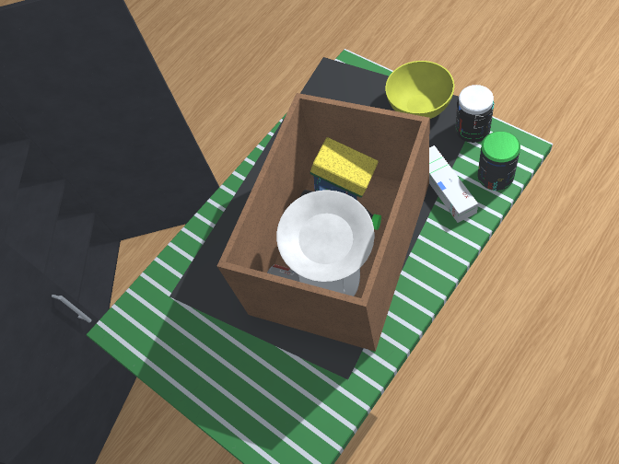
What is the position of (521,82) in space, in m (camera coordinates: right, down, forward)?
(0.845, -0.596, 2.549)

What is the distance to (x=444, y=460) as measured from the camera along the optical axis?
192.1cm

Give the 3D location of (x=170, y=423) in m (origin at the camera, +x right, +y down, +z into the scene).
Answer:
(-0.448, 0.618, 2.110)

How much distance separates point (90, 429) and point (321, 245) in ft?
4.115

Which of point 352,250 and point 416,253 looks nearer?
point 352,250

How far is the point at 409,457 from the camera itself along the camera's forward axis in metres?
1.942

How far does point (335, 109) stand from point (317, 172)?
12.5 cm

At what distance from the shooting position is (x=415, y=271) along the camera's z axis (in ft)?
4.131

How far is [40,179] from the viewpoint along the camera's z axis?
6.900ft

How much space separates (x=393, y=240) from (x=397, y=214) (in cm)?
5.0

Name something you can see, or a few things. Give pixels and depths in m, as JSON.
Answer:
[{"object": "can", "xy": [498, 160], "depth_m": 1.225}, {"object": "sponge", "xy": [344, 167], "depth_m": 1.232}, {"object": "jar", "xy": [474, 113], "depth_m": 1.296}, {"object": "bowl", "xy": [420, 88], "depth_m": 1.463}]

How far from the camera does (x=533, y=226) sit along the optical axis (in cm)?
224.2

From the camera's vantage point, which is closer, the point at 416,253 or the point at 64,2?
the point at 416,253

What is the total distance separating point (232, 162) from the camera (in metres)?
2.580

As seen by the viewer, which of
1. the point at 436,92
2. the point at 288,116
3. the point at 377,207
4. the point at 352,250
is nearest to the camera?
the point at 352,250

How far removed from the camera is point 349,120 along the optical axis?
1232 millimetres

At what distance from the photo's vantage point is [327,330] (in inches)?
46.43

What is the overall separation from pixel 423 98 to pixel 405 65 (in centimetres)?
8.4
